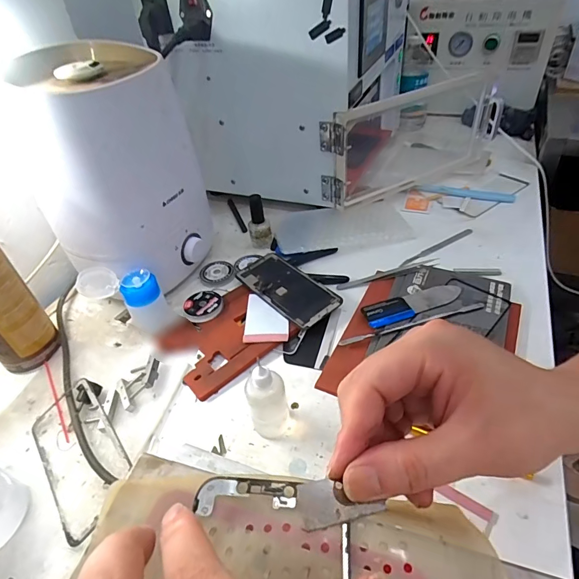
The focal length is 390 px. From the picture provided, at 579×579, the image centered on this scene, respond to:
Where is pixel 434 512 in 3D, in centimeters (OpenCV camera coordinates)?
(6.7, 10.4, 18.3)

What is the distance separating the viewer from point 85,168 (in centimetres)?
38.3

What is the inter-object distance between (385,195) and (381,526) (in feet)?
1.74

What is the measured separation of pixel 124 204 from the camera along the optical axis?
0.42 meters

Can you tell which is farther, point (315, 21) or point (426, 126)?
point (426, 126)

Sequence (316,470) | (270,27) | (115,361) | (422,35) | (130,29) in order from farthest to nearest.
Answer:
(422,35) > (130,29) > (270,27) > (115,361) > (316,470)

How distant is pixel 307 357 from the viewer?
1.393 ft

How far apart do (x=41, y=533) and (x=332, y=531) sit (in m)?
0.27

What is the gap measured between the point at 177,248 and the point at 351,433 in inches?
14.60

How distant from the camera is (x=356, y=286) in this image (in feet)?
1.63

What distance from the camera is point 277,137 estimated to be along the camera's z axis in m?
0.57

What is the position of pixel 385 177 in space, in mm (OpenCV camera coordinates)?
(172, -200, 705)

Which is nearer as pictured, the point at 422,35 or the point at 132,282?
the point at 132,282

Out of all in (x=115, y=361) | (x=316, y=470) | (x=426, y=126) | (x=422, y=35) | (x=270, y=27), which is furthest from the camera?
(x=426, y=126)

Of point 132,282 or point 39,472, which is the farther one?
point 132,282

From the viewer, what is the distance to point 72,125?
357 mm

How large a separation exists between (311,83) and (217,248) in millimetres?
258

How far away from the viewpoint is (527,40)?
2.367ft

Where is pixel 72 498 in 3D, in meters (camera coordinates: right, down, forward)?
(-0.181, 0.173, 0.328)

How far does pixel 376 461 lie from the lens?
0.559ft

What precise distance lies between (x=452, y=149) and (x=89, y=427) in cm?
73.6

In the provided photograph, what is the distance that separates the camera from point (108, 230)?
0.42 metres

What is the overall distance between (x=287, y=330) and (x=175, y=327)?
0.428 feet
